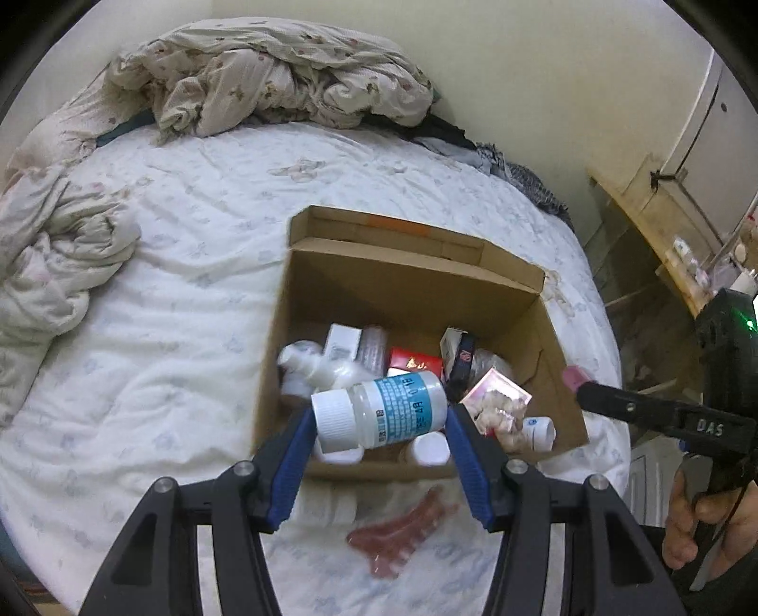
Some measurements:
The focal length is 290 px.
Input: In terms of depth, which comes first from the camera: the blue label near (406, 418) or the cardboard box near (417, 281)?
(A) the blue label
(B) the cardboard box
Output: (A) the blue label
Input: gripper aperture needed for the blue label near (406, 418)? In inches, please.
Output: 0.8 in
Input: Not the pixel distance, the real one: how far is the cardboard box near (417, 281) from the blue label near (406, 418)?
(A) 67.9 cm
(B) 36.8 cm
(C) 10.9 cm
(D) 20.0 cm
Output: (D) 20.0 cm
